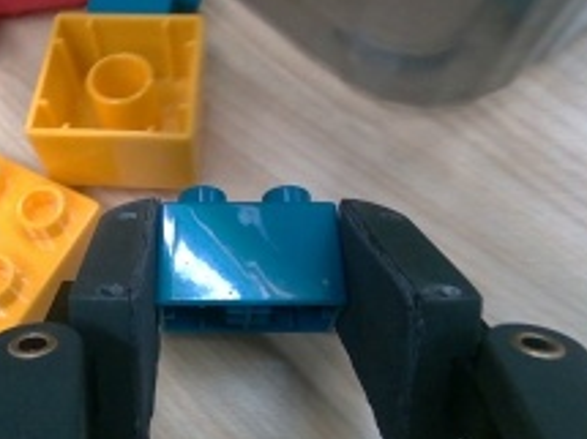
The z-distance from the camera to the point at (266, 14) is 14.4 centimetres.
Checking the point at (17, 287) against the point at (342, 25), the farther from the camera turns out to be the point at (342, 25).
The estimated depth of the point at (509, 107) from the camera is 14.5 centimetres.
